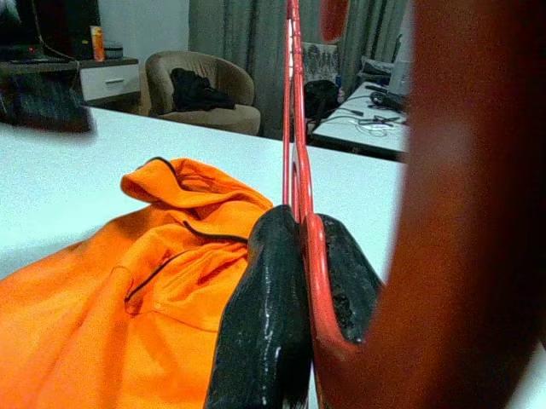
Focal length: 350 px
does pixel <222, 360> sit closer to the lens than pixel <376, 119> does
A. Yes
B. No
A.

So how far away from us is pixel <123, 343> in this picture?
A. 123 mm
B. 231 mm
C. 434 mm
B.

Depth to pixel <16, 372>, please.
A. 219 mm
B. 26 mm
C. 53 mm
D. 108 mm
A.

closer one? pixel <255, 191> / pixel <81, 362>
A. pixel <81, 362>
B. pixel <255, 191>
A.

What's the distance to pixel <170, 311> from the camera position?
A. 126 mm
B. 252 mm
B.

